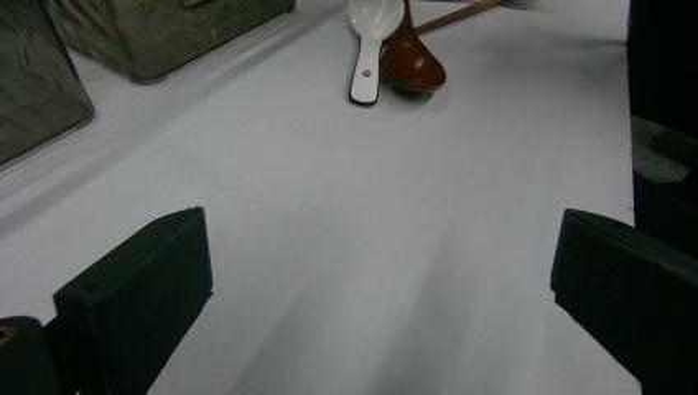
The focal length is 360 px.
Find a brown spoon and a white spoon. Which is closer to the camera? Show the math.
Brown spoon: at (414, 69), depth ≈ 21.4 cm
White spoon: at (376, 17), depth ≈ 26.8 cm
Compare the depths: 21.4 < 26.8
Answer: brown spoon
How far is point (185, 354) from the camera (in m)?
0.116
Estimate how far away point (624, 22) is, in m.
0.374
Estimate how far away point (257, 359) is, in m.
0.119
